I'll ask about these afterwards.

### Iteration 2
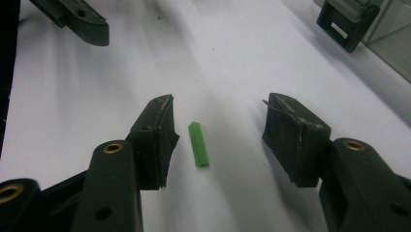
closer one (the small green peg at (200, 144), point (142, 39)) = The small green peg at (200, 144).

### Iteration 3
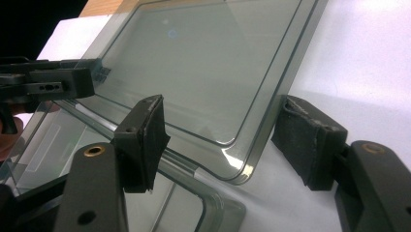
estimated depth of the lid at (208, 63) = 14.7 cm.

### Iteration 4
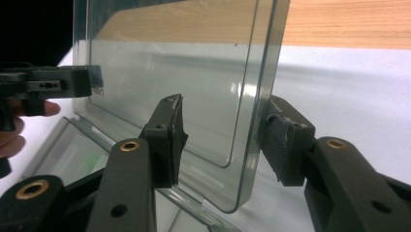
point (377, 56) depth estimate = 12.5 cm.
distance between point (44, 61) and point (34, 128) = 21.4 cm.
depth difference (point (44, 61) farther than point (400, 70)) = 35.7 cm.
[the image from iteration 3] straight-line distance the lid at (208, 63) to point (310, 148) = 9.5 cm.

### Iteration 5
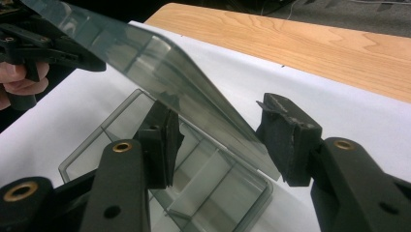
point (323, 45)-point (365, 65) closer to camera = Point (365, 65).
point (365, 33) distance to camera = 25.7 cm.
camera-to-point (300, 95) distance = 21.9 cm.
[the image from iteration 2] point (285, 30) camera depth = 13.2 cm.
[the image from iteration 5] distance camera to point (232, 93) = 25.6 cm.
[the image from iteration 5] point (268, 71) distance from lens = 25.2 cm.
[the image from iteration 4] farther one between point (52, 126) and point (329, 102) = Point (52, 126).
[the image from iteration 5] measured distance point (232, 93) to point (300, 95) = 7.6 cm.
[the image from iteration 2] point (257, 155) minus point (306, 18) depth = -2.9 cm.
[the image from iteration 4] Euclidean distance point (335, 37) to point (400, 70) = 6.6 cm.
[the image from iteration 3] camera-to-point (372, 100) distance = 9.1 cm.
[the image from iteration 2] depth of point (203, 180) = 10.5 cm.
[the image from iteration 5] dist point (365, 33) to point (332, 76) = 7.6 cm.
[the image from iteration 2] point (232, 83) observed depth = 12.5 cm.
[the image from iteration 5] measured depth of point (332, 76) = 24.1 cm.
